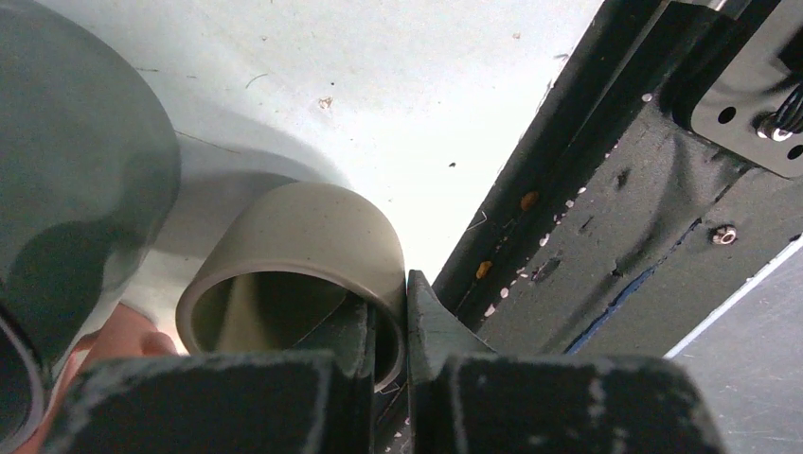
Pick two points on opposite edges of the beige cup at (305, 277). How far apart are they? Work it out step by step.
Real size ≈ 5.4 cm
Edge pixels: (207, 259), (404, 296)
Apparent size = √((404 - 207)² + (296 - 259)²) = 200 px
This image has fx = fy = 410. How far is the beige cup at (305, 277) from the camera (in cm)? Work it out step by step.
Distance = focal length × real size / apparent size = 410 × 5.4 / 200 = 11.1 cm
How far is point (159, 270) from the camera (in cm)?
16.8
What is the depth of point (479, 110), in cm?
14.4
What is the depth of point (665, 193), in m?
0.171
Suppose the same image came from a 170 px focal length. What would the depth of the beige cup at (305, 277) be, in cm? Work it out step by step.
Distance = focal length × real size / apparent size = 170 × 5.4 / 200 = 4.6 cm
